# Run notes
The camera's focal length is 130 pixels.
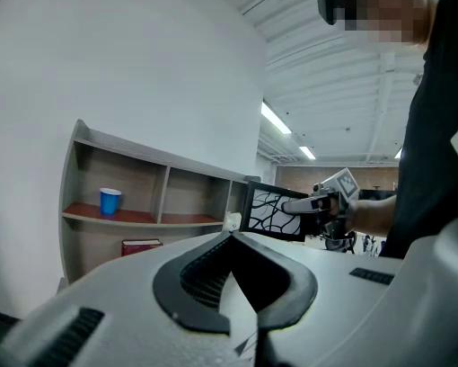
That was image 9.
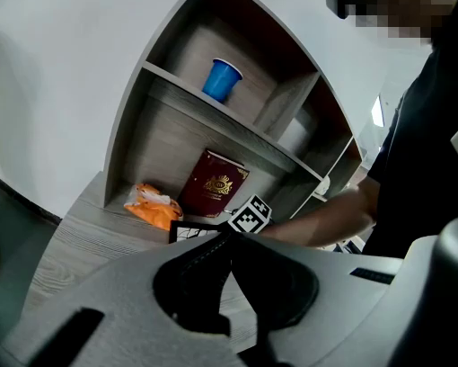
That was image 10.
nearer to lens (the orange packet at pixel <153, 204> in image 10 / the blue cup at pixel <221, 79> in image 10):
the blue cup
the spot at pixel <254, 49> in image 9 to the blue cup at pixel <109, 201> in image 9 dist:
1570 mm
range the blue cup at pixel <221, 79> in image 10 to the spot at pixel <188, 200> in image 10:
345 mm
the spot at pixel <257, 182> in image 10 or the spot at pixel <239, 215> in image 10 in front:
the spot at pixel <239, 215> in image 10
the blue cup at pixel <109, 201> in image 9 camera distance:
357 mm
